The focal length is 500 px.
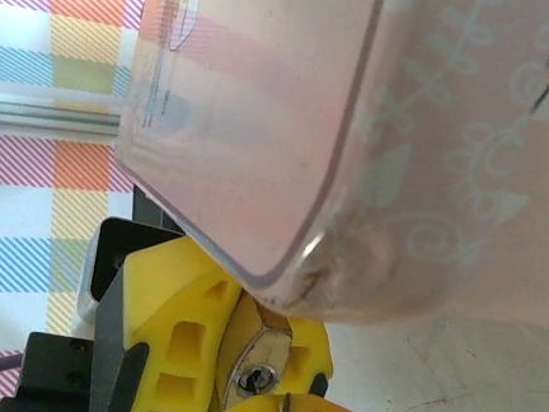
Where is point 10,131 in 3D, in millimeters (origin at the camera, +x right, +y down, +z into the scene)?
(-440, -123, 839)

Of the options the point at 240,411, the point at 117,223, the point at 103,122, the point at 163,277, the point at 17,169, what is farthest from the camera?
the point at 103,122

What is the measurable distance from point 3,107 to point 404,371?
0.829 meters

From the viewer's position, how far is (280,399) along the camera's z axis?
0.085m

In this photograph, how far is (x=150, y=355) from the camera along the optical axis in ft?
0.382

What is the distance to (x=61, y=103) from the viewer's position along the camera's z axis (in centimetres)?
83.7

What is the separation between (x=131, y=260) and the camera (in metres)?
0.139

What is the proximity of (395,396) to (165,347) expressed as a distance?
0.124 meters

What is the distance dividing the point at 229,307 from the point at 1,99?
2.749 ft

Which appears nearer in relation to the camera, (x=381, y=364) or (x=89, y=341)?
(x=89, y=341)

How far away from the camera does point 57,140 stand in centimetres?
86.5

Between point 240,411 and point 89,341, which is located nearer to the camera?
point 240,411

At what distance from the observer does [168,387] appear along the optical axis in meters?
0.121

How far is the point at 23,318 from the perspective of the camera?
75.7cm

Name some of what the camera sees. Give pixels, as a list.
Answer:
- pink tin (487, 121)

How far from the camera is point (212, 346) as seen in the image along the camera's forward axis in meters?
0.123

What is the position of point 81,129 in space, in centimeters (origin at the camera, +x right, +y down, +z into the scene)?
(-33.2, -13.1, 86.9)
